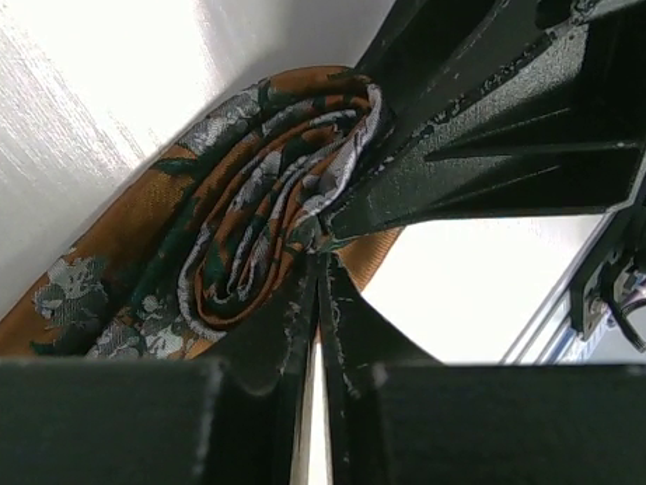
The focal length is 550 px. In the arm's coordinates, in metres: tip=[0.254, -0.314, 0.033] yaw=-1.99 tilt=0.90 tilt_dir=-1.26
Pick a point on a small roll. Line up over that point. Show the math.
Small roll: at (273, 196)
Where the gripper would land: (256, 234)
Offset right in the picture ≈ -0.010 m, ignoring height (the point only appears right of the landing spot because of the viewpoint)
Offset up in the picture ≈ 0.020 m
Picture right, in the arm's axes = (cos(yaw), sin(yaw)) = (cos(-1.99), sin(-1.99)) = (-0.407, -0.913)
Picture up, in the arm's axes = (-sin(yaw), cos(yaw)) = (0.913, -0.407)
Move = offset right · picture right + offset up · picture up = -0.010 · (-0.407, -0.913) + 0.020 · (0.913, -0.407) = (0.022, 0.001) m
New position = tip + move = (0.254, -0.314) + (0.022, 0.001) = (0.276, -0.313) m
Distance to move = √(0.022² + 0.001²) = 0.022 m
Lined up to begin with (within 0.02 m)? 0.022 ≥ 0.02, so no
